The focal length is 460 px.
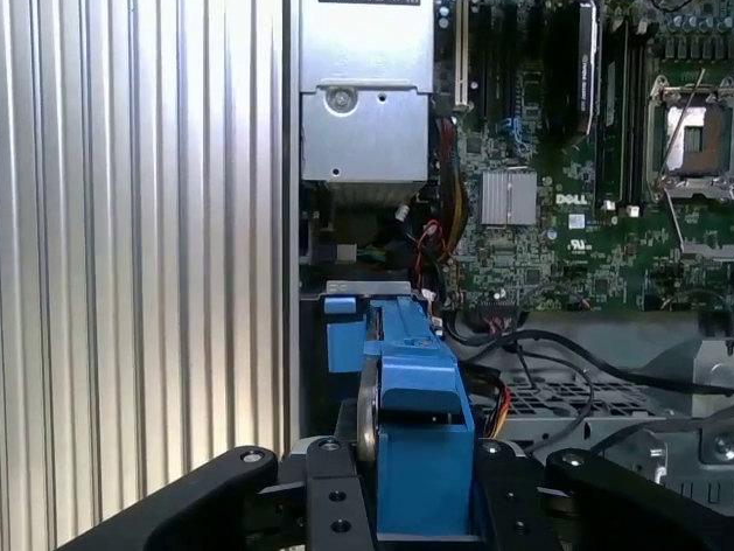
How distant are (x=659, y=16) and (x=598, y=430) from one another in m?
0.328

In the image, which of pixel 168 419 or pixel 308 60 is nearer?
pixel 308 60

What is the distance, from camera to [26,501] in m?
0.401

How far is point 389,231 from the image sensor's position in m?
0.376

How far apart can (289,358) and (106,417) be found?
265mm

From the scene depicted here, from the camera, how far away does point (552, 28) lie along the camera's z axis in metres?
0.360

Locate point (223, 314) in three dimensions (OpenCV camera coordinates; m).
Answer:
(-0.124, 0.034, 0.398)

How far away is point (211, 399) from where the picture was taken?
0.402 metres

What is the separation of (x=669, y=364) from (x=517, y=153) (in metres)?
0.195

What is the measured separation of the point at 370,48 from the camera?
0.746 feet

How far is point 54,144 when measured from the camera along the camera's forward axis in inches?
15.24

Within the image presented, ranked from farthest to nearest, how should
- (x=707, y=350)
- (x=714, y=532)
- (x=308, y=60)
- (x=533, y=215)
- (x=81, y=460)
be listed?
(x=81, y=460) → (x=533, y=215) → (x=707, y=350) → (x=308, y=60) → (x=714, y=532)

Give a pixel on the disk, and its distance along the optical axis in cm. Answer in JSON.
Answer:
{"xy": [425, 438], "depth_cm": 11.2}

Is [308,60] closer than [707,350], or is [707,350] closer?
[308,60]

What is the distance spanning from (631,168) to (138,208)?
409 mm

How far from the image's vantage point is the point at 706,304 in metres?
0.386

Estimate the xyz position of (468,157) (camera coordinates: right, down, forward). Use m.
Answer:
(0.082, -0.096, 0.374)

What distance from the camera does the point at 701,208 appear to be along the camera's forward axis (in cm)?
38.3
